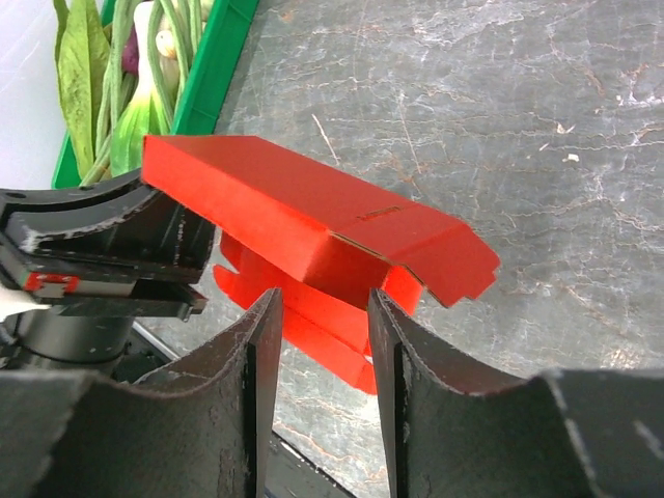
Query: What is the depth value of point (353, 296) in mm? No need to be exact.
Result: 153 mm
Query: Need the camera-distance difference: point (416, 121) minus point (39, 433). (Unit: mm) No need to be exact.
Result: 349 mm
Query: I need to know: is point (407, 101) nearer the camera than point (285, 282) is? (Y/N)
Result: N
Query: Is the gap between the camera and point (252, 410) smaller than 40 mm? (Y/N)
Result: N
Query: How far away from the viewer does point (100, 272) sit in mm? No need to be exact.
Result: 184 mm
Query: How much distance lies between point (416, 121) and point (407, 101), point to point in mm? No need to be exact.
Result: 24 mm
